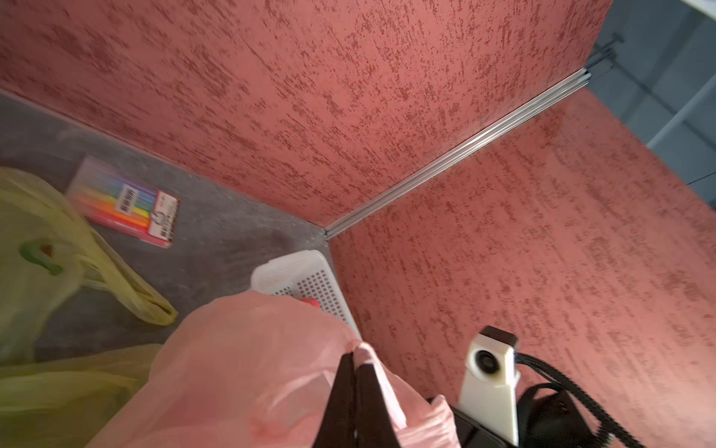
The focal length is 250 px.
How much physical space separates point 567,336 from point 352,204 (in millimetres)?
707

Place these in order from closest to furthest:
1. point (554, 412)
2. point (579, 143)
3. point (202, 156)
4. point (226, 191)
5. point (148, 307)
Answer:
1. point (554, 412)
2. point (148, 307)
3. point (202, 156)
4. point (226, 191)
5. point (579, 143)

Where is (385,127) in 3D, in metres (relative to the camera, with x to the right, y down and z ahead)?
(0.078, -0.229, 0.646)

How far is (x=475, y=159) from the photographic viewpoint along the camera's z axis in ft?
2.754

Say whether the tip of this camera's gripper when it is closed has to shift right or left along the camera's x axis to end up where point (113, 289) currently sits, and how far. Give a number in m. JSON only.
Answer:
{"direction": "left", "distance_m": 0.308}

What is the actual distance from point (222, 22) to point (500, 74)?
62.0 cm

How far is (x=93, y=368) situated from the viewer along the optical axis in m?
0.275

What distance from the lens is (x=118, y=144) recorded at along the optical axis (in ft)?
1.416

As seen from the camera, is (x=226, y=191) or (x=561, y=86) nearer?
(x=226, y=191)

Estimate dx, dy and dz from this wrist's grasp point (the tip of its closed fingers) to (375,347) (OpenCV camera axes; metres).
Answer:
(0.069, 0.344, 0.752)

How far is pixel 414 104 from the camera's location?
24.09 inches

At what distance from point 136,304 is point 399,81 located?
0.584 meters

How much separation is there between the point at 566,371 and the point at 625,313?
187 millimetres

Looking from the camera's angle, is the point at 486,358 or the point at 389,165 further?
the point at 389,165

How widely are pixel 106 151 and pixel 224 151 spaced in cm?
18.8

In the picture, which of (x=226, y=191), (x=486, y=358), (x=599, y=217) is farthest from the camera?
(x=599, y=217)

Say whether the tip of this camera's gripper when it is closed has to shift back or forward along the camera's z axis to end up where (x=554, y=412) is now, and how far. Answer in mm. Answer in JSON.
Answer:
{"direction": "forward", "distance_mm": 157}

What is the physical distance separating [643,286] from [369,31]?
809mm

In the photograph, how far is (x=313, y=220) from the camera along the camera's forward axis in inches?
37.04

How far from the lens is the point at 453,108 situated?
2.215 ft

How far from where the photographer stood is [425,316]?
79.8cm

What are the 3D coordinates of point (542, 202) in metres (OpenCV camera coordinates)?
(0.539, -0.053, 0.723)

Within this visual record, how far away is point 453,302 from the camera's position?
77.1 centimetres

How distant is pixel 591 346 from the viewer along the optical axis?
60.8 cm

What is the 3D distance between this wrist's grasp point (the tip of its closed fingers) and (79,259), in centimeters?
38.0

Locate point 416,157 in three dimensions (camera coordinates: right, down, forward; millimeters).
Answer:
(200, -198, 819)

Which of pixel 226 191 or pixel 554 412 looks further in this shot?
pixel 226 191
